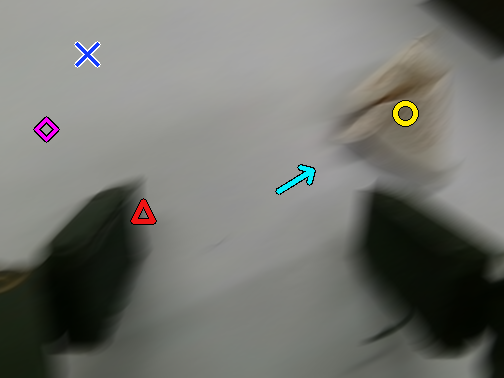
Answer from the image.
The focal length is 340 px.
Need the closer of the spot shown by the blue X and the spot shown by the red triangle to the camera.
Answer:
the spot shown by the red triangle
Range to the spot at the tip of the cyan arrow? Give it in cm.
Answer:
about 12.2 cm
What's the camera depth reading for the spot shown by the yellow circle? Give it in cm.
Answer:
about 11.1 cm
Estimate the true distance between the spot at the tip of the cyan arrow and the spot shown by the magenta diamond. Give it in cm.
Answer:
about 9.9 cm
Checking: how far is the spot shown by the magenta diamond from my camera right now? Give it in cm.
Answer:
about 12.1 cm
